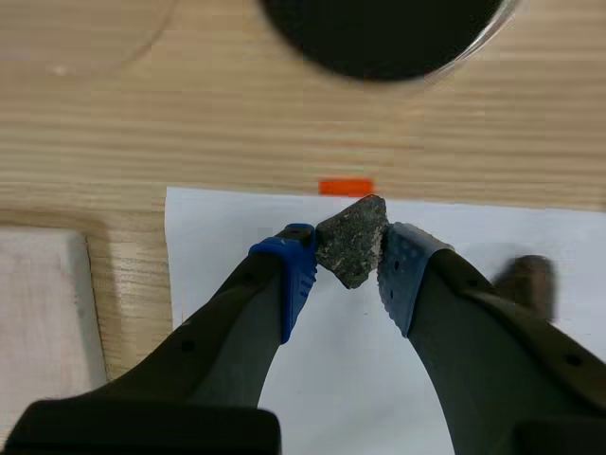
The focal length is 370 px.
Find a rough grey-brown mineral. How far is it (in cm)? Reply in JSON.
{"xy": [351, 242], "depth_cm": 13.4}
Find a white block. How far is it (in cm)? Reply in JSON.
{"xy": [43, 312], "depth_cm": 14.4}
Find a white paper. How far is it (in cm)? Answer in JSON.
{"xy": [311, 380], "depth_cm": 16.1}
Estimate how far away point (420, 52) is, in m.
0.12
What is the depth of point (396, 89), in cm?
12.7
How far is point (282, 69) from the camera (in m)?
0.13
